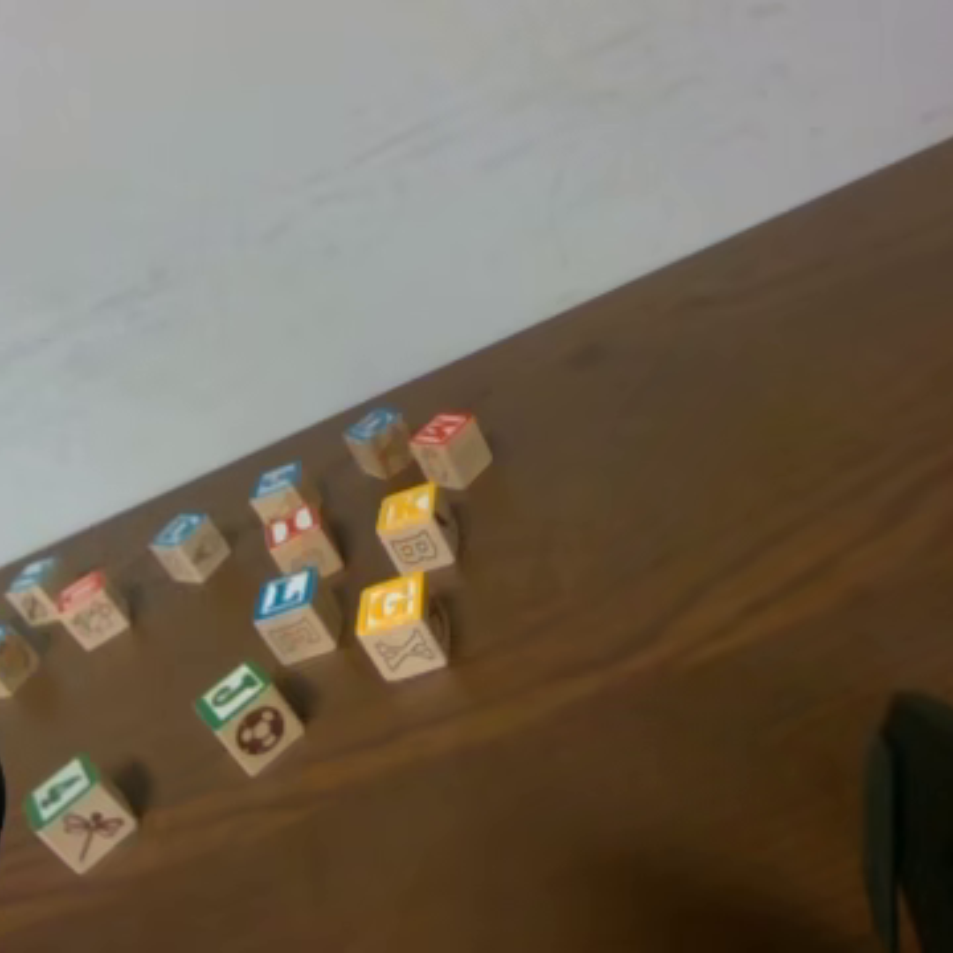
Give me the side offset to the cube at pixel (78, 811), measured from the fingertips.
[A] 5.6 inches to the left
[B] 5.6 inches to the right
[A]
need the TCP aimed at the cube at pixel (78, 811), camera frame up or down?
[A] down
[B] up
[A]
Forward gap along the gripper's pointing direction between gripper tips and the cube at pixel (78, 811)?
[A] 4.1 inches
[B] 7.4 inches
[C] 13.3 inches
[B]
